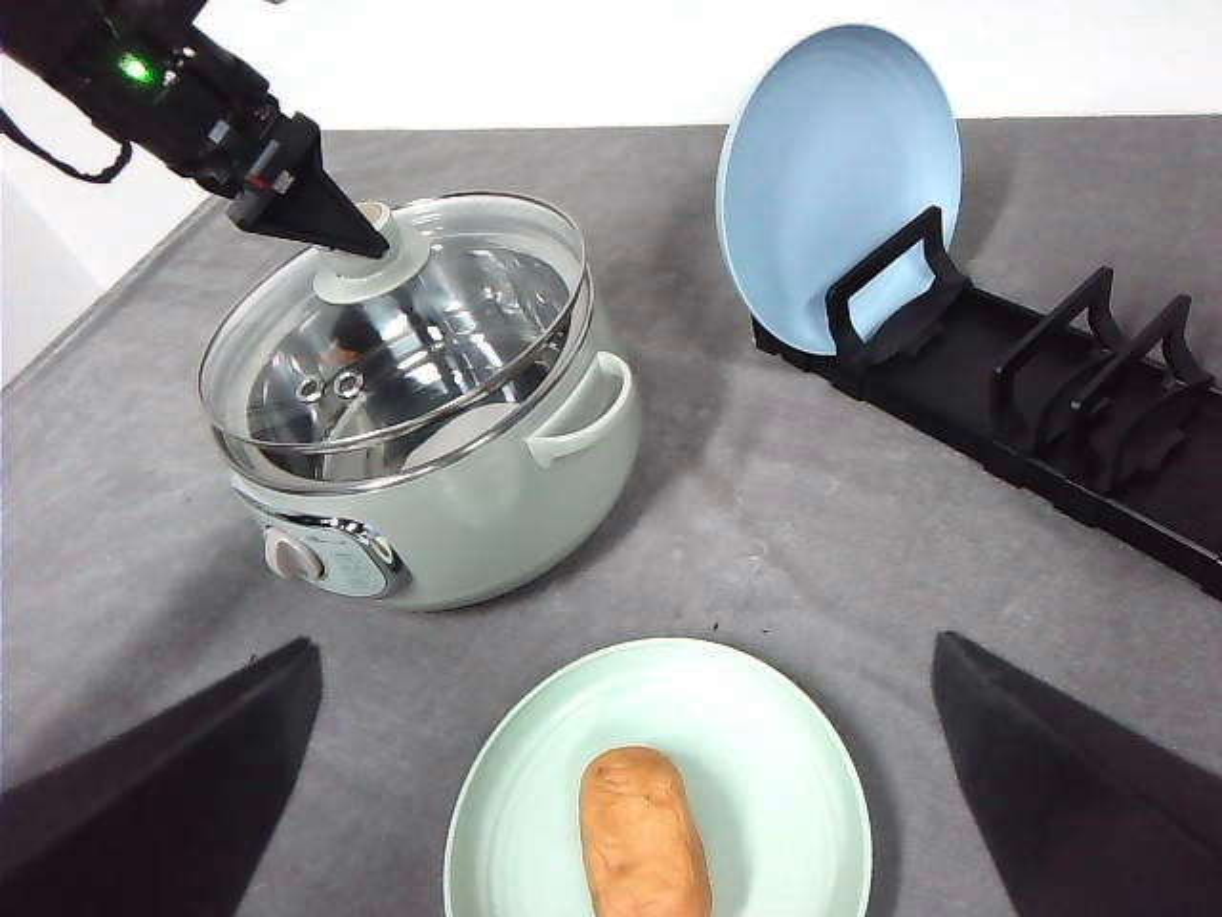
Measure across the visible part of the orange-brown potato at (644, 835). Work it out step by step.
Real span ≈ 4.9 cm
Endpoints: (583, 845), (694, 827)
Apparent span = √((694 − 583)² + (845 − 827)²) = 112 px
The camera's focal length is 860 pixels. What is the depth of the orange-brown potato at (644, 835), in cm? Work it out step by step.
Distance from the camera = focal length × real span ÷ apparent span = 860 × 4.9 ÷ 112 = 37.6 cm
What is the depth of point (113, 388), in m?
0.797
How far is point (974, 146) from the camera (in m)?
0.721
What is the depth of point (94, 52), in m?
0.377
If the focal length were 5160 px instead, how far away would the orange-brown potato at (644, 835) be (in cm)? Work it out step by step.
Distance from the camera = focal length × real span ÷ apparent span = 5160 × 4.9 ÷ 112 = 225.8 cm
